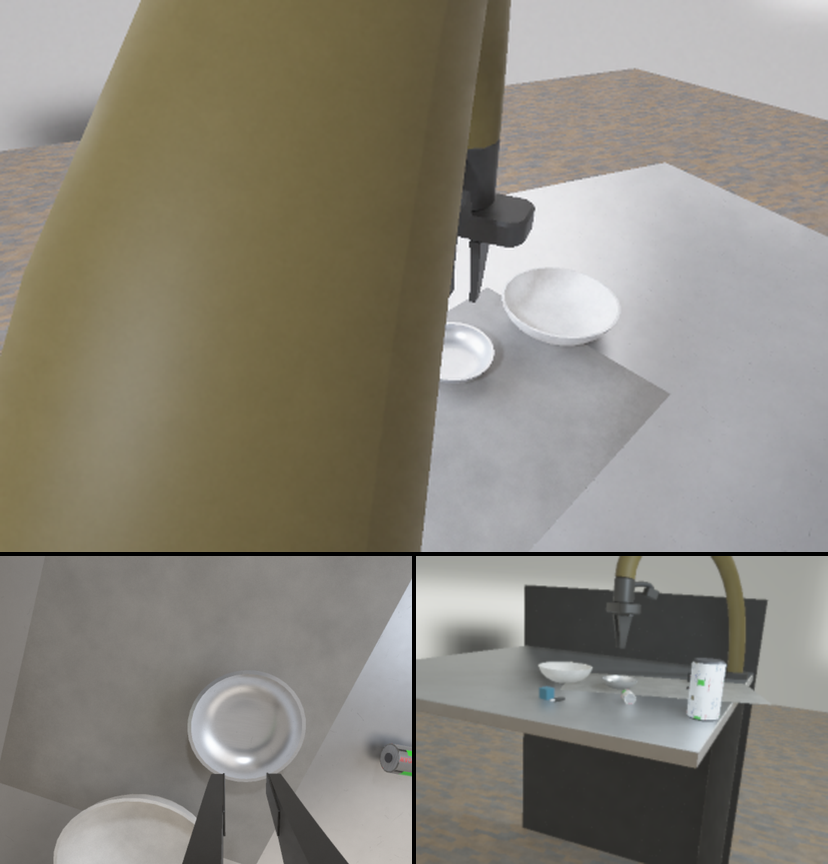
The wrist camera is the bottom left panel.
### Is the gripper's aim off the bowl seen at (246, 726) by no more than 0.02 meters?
Yes.

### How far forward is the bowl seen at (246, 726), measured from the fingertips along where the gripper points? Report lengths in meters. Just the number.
0.101

